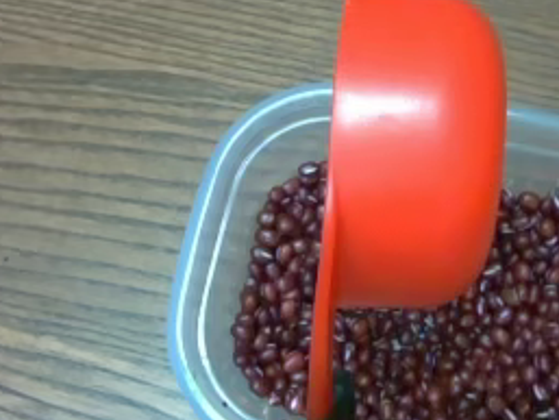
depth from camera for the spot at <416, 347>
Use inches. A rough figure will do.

Approx. 10 inches

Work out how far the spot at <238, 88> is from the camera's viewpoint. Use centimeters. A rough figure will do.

Approx. 31 centimeters

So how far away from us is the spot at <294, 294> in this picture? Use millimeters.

Approx. 241 millimeters

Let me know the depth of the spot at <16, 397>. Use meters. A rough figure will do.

Approx. 0.28 meters

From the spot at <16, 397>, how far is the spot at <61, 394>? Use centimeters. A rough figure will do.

Approx. 2 centimeters

